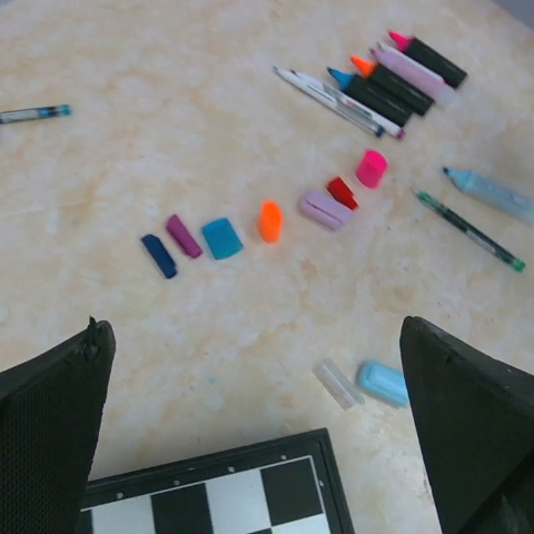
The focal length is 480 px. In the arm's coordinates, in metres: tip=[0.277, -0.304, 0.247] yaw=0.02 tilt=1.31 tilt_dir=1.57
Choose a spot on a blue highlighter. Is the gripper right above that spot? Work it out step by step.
Blue highlighter: at (382, 381)
Spot straight below the gripper: (236, 426)
Gap right in the picture ≈ 0.111 m
Gap up in the picture ≈ 0.033 m
Picture right, in the arm's axes = (cos(yaw), sin(yaw)) = (cos(0.02), sin(0.02)) = (1.000, 0.020)
Picture up, in the arm's axes = (-sin(yaw), cos(yaw)) = (-0.020, 1.000)
Move = gap right × picture right + gap up × picture up = 0.111 × (1.000, 0.020) + 0.033 × (-0.020, 1.000) = (0.110, 0.035) m
New position = tip + move = (0.277, -0.304) + (0.110, 0.035) = (0.387, -0.269) m
Length of the move = √(0.110² + 0.035²) = 0.115 m
Lined up (within 0.02 m)? 0.115 ≥ 0.02, so no
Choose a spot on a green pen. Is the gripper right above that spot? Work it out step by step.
Green pen: at (434, 205)
Spot straight below the gripper: (236, 426)
Gap right in the picture ≈ 0.182 m
Gap up in the picture ≈ 0.199 m
Picture right, in the arm's axes = (cos(yaw), sin(yaw)) = (cos(0.02), sin(0.02)) = (1.000, 0.020)
Picture up, in the arm's axes = (-sin(yaw), cos(yaw)) = (-0.020, 1.000)
Move = gap right × picture right + gap up × picture up = 0.182 × (1.000, 0.020) + 0.199 × (-0.020, 1.000) = (0.178, 0.203) m
New position = tip + move = (0.277, -0.304) + (0.178, 0.203) = (0.455, -0.101) m
Length of the move = √(0.178² + 0.203²) = 0.270 m
Lined up (within 0.02 m)? 0.270 ≥ 0.02, so no
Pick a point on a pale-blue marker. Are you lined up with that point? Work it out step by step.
Pale-blue marker: at (473, 184)
Spot straight below the gripper: (236, 426)
Gap right in the picture ≈ 0.219 m
Gap up in the picture ≈ 0.219 m
Picture right, in the arm's axes = (cos(yaw), sin(yaw)) = (cos(0.02), sin(0.02)) = (1.000, 0.020)
Picture up, in the arm's axes = (-sin(yaw), cos(yaw)) = (-0.020, 1.000)
Move = gap right × picture right + gap up × picture up = 0.219 × (1.000, 0.020) + 0.219 × (-0.020, 1.000) = (0.215, 0.223) m
New position = tip + move = (0.277, -0.304) + (0.215, 0.223) = (0.492, -0.081) m
Length of the move = √(0.215² + 0.223²) = 0.310 m
Lined up (within 0.02 m)? 0.310 ≥ 0.02, so no
